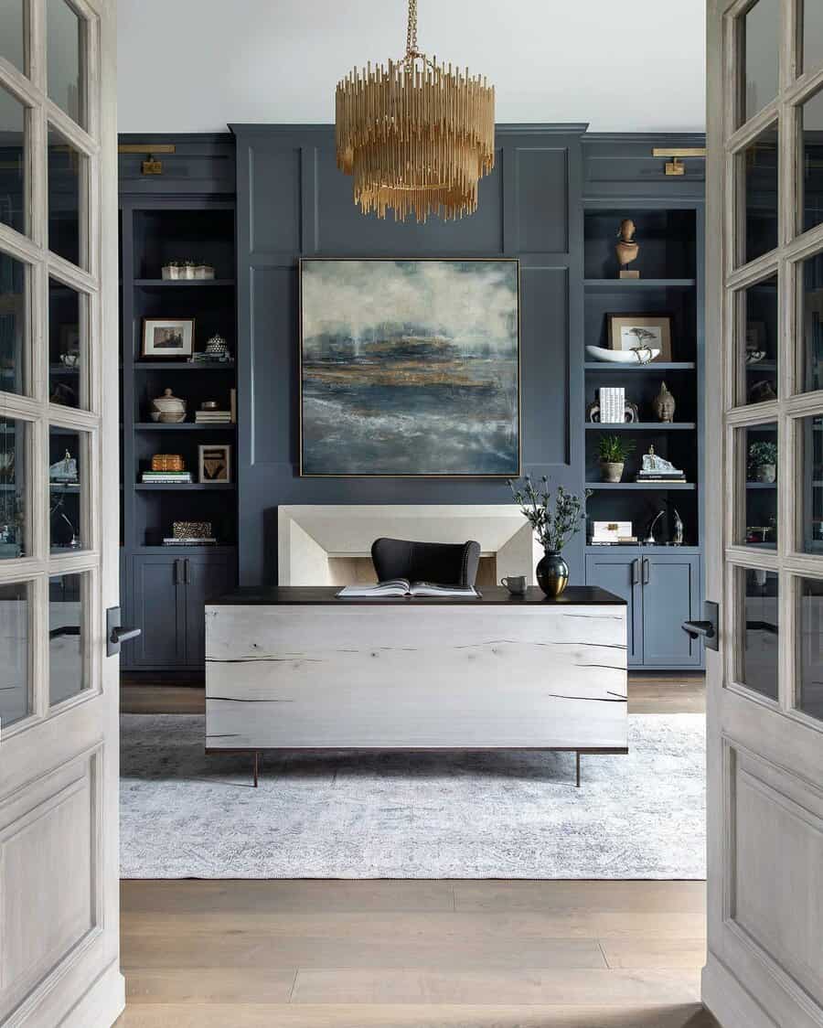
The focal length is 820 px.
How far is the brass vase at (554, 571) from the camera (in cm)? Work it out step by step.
Opposite edges: (552, 551), (552, 598)
True size ≈ 19.7 cm
Apparent size = 598 - 551 = 47 px
Distance = focal length · true size / apparent size = 820 · 19.7 / 47 = 343.7 cm
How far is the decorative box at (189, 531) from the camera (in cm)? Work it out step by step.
Opposite edges: (172, 530), (211, 532)
True size ≈ 26.3 cm
Apparent size = √((211 - 172)² + (532 - 530)²) = 39 px
Distance = focal length · true size / apparent size = 820 · 26.3 / 39 = 553.0 cm
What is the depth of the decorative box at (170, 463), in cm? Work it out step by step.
Opposite edges: (150, 463), (185, 463)
True size ≈ 22.9 cm
Apparent size = 185 - 150 = 35 px
Distance = focal length · true size / apparent size = 820 · 22.9 / 35 = 536.5 cm
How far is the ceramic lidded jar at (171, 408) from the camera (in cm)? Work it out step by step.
Opposite edges: (151, 405), (186, 405)
True size ≈ 22.3 cm
Apparent size = 186 - 151 = 35 px
Distance = focal length · true size / apparent size = 820 · 22.3 / 35 = 522.5 cm
